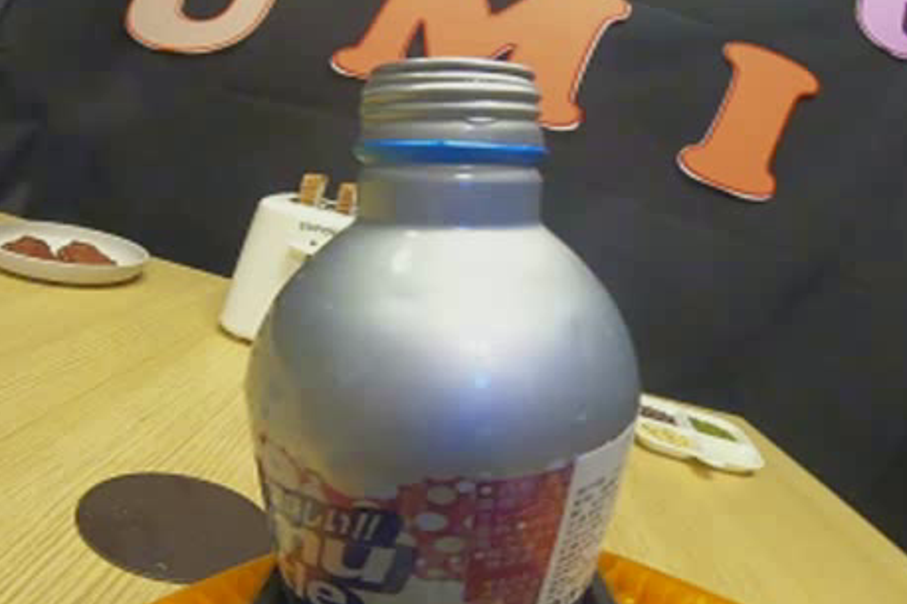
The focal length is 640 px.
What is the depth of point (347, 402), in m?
0.089
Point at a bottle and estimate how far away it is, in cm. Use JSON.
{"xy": [444, 381], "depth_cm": 8.7}
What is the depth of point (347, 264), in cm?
9.8
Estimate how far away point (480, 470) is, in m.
0.088
